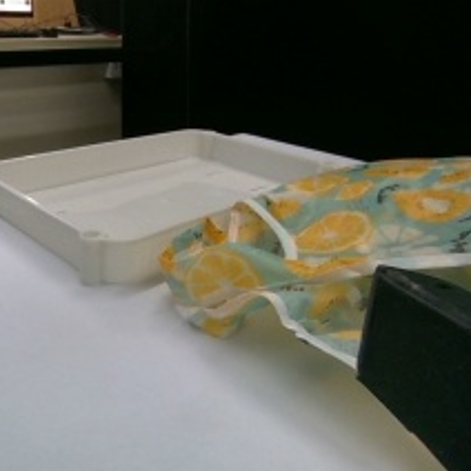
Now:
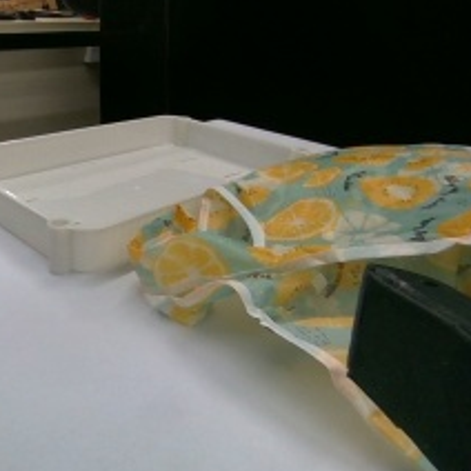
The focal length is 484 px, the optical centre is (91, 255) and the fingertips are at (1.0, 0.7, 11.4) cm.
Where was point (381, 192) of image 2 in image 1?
[415, 205]
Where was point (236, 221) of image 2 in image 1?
[266, 233]
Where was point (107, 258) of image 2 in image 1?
[139, 270]
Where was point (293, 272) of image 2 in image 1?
[328, 284]
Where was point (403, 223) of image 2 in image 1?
[440, 235]
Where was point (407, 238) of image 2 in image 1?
[446, 250]
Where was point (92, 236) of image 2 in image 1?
[123, 248]
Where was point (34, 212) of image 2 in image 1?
[65, 223]
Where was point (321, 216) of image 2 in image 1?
[354, 229]
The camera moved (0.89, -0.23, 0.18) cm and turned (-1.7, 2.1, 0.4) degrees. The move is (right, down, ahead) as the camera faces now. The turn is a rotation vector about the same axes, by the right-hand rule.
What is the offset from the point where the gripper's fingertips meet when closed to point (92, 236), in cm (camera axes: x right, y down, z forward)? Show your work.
Same point in image 1: (123, 248)
Lens distortion: small
With the camera's turn undone = (123, 248) rotated by (1.7, -2.1, -0.4) degrees = (105, 233)
Parallax in x = 105 - 92 = 13 px
Pixels from centre = 105 - 91 = 14 px
Depth = (focal length · move right - pixels from centre · move ahead) / parallax = (484 · 0.89 - 14 · 0.18) / 13 = (430.76 - 2.52) / 13 = 428.24 / 13 = 32.9 cm
Right of the camera = (x - centre x) · depth / focal length = (92 - 91) · 32.9 / 484 = 0.1 cm
Down from the camera = (y - centre y) · depth / focal length = (236 - 255) · 32.9 / 484 = -1.3 cm
Offset = (right, down, depth) - fingertips = (0.1, -1.3, 32.9) - (1.0, 0.7, 11.4) = (-0.9, -2.0, 21.5) cm
If I closed now, would that point be between the fingertips? no
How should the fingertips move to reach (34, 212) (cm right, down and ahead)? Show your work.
Same point in image 1: (65, 223)
Lens distortion: small
With the camera's turn undone = (65, 223) rotated by (1.7, -2.1, -0.4) degrees = (47, 209)
Parallax in x = 47 - 34 = 13 px
Pixels from centre = 47 - 91 = -44 px
Depth = (focal length · move right - pixels from centre · move ahead) / parallax = (484 · 0.89 - (-44) · 0.18) / 13 = (430.76 - (-7.92)) / 13 = 438.68 / 13 = 33.7 cm
Right of the camera = (x - centre x) · depth / focal length = (34 - 91) · 33.7 / 484 = -4.0 cm
Down from the camera = (y - centre y) · depth / focal length = (212 - 255) · 33.7 / 484 = -3.0 cm
Offset = (right, down, depth) - fingertips = (-4.0, -3.0, 33.7) - (1.0, 0.7, 11.4) = (-5.0, -3.7, 22.3) cm
If I closed now, would that point be between the fingertips? no
